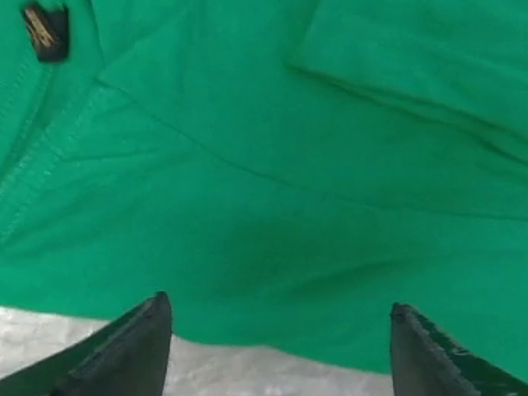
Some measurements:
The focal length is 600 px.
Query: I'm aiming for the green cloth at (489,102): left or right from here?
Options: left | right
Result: right
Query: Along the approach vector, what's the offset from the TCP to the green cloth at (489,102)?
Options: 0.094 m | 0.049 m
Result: 0.094 m
